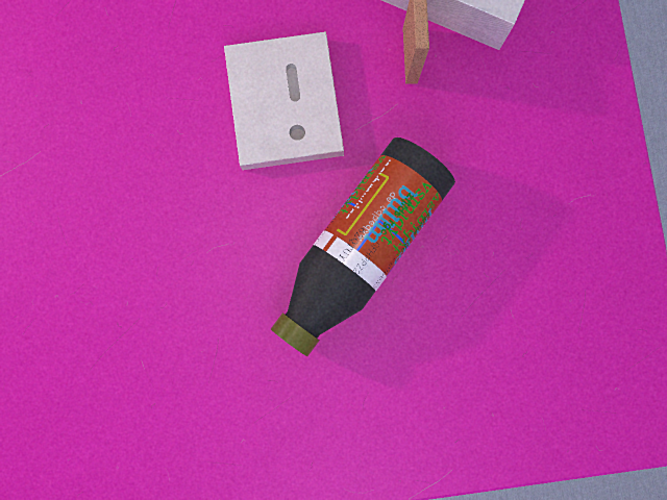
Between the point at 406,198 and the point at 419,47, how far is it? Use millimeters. ~93 mm
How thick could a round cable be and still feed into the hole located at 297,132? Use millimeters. ~11 mm
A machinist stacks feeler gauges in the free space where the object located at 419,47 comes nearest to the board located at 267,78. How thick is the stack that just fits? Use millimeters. ~51 mm
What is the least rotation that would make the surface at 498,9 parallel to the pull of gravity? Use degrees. ~89°
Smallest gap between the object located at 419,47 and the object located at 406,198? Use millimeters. ~49 mm
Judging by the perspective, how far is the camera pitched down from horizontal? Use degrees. ~83°
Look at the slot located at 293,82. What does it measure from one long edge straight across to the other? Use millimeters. ~7 mm
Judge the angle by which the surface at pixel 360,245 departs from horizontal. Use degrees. ~1°
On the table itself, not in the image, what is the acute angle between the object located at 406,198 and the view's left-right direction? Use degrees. ~53°
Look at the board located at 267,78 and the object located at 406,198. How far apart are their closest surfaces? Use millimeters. ~24 mm
